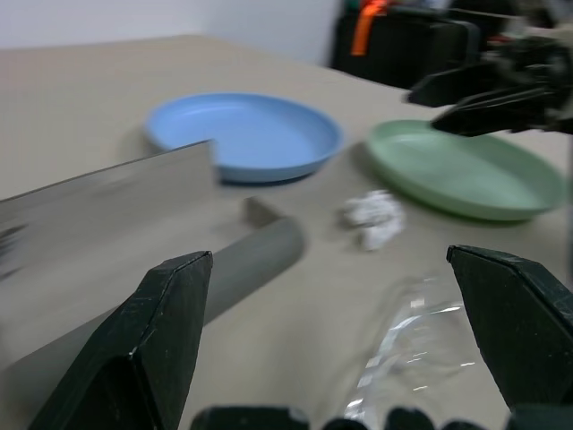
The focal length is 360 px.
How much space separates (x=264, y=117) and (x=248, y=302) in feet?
0.886

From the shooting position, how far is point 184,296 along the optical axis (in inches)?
3.17

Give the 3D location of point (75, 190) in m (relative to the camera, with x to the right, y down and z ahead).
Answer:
(-0.105, -0.013, 0.174)

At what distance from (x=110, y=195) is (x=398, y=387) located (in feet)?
0.591

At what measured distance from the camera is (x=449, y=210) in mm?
286

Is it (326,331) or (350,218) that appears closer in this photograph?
(326,331)

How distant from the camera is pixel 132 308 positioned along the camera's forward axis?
6.7 cm

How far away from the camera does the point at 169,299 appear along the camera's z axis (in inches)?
2.79

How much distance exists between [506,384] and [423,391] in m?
0.109

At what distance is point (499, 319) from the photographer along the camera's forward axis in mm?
79

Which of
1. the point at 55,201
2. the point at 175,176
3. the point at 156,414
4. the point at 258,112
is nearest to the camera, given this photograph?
the point at 156,414

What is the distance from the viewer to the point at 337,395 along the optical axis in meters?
0.168

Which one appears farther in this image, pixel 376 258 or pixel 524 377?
pixel 376 258

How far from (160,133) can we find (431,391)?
0.301 m

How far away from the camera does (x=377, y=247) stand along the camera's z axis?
25.6cm

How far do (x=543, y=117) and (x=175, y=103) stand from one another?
0.327 m

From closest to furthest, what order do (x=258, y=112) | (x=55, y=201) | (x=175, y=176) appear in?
(x=55, y=201), (x=175, y=176), (x=258, y=112)

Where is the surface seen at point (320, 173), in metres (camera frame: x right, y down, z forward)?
(0.031, -0.040, 0.334)

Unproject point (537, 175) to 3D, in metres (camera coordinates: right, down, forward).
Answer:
(0.248, -0.041, 0.348)

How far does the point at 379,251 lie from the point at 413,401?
0.358 ft

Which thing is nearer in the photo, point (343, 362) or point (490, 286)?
point (490, 286)

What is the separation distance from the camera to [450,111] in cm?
26.4

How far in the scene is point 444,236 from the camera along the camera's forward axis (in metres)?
0.280
